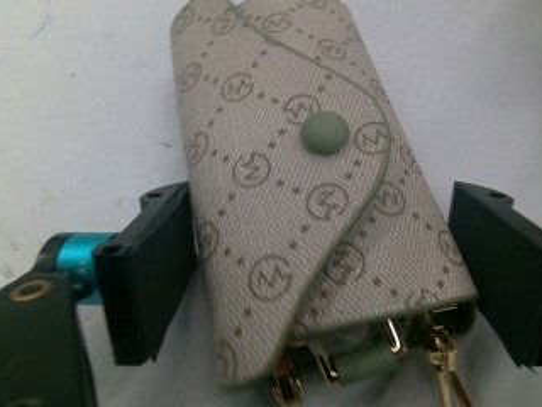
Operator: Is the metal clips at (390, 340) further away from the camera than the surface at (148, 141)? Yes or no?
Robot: No
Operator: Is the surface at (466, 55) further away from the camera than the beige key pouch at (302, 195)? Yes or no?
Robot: Yes
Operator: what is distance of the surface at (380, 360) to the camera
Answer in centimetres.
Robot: It's 7.5 centimetres away.
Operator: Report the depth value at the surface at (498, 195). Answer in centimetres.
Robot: Maybe 8.0 centimetres.
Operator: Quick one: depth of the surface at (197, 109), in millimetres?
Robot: Roughly 93 millimetres.
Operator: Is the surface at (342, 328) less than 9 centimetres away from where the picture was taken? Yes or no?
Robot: Yes
